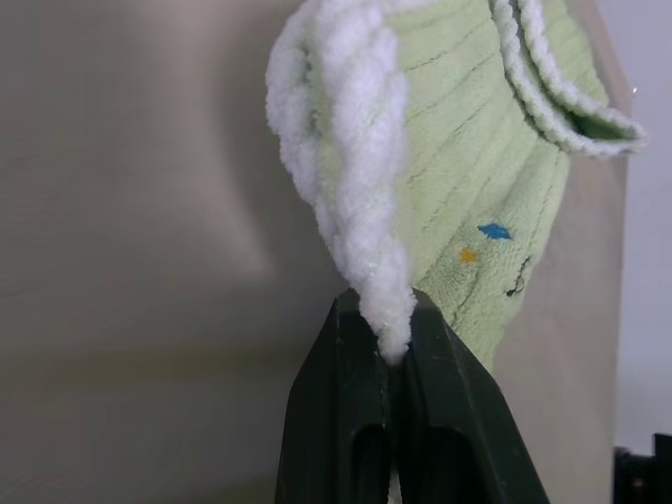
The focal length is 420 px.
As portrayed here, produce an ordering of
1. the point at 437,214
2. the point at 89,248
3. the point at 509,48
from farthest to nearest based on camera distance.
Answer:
the point at 509,48 > the point at 437,214 > the point at 89,248

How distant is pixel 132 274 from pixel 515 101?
16.6cm

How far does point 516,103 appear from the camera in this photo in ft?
0.57

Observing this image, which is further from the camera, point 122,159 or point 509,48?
point 509,48

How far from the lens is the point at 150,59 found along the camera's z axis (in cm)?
7.6

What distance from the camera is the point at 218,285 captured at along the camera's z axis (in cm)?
7.9

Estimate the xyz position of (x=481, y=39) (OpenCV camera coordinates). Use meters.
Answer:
(0.056, -0.083, 0.158)

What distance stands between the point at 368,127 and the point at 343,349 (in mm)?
35

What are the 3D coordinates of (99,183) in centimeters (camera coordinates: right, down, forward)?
(-3.9, -1.2, 6.8)

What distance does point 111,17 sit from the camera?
73mm

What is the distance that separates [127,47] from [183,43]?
11 mm

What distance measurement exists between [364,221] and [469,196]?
0.07 meters

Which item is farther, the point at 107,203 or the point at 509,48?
the point at 509,48

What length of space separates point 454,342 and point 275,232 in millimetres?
43

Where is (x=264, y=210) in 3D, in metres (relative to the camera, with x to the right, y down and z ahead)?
(-0.015, -0.009, 0.088)

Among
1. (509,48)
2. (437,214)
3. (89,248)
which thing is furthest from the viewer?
(509,48)

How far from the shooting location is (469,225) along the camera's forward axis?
124mm

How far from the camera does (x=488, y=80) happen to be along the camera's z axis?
0.16 metres

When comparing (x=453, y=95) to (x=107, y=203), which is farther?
(x=453, y=95)

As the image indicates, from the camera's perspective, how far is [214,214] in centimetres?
8.1

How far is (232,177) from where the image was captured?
0.276ft

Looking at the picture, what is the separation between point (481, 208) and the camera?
13.1 cm
